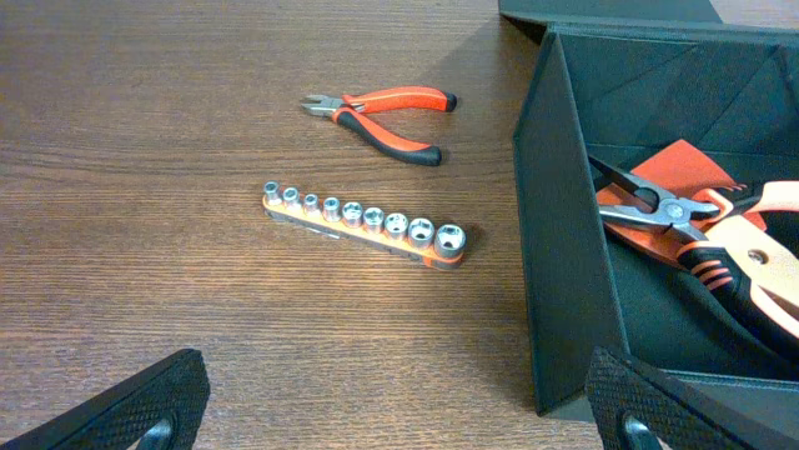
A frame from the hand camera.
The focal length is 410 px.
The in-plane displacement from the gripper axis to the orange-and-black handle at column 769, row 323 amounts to 18 centimeters to the right and 6 centimeters down.
